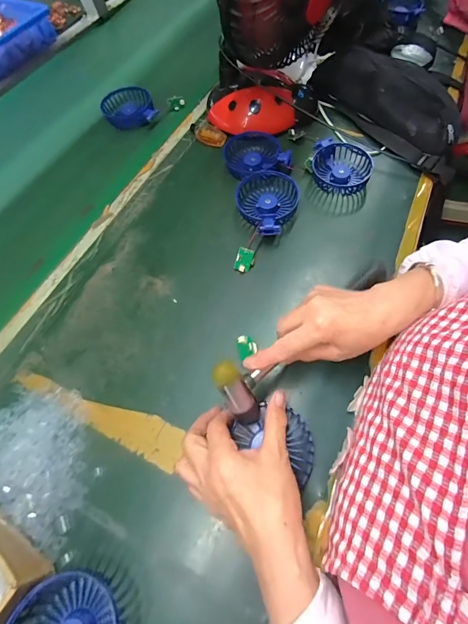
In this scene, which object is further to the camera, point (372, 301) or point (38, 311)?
point (38, 311)

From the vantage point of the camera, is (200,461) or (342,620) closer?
(342,620)

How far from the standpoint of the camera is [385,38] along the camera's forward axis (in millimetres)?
557

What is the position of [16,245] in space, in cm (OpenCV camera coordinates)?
(-45.2, -15.8, 79.1)

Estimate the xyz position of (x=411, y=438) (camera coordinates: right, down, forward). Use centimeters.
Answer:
(13.3, 8.8, 25.8)

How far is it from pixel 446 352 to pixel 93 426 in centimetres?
35.9

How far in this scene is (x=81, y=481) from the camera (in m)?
0.40

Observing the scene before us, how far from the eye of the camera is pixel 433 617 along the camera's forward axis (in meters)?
0.20

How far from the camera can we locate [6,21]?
0.73m

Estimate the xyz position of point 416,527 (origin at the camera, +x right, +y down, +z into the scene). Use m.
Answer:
(0.118, 0.130, 0.230)

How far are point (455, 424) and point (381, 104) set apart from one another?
0.48 meters

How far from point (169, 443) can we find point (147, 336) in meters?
0.12

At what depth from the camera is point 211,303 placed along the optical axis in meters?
0.45

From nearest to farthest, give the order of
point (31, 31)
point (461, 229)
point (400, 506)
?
point (400, 506)
point (31, 31)
point (461, 229)

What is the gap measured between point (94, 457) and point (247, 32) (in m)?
0.50

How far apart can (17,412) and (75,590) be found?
17.5 cm

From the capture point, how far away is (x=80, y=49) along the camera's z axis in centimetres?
74.2

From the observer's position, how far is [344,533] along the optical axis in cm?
27.7

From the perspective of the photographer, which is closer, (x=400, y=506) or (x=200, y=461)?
(x=400, y=506)

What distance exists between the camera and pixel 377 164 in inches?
19.12

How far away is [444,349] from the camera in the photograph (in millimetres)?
261

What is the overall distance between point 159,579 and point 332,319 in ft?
0.92

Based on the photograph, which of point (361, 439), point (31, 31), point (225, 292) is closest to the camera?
point (361, 439)
